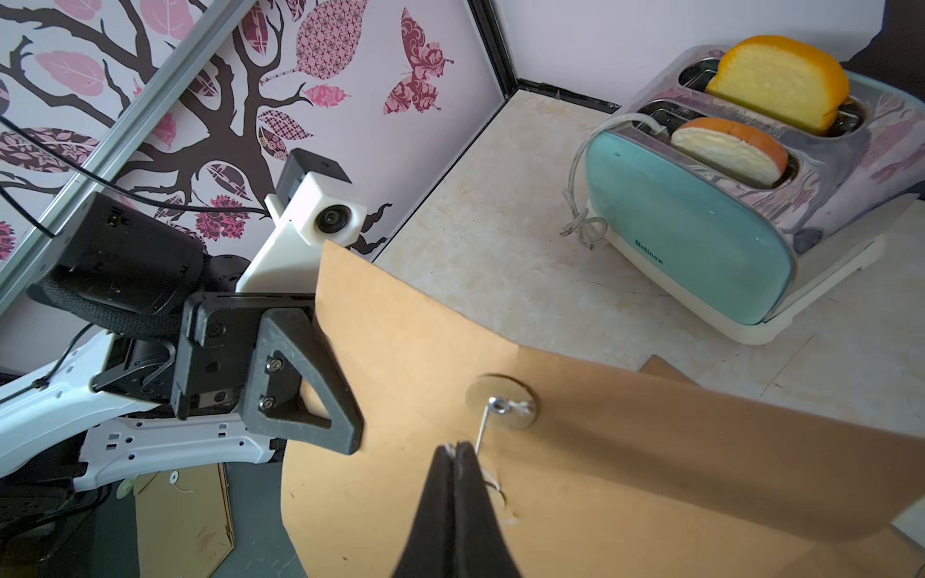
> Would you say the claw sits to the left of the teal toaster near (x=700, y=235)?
Yep.
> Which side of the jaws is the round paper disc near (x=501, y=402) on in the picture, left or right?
Right.
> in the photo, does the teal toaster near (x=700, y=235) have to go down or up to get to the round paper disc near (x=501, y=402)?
Down.
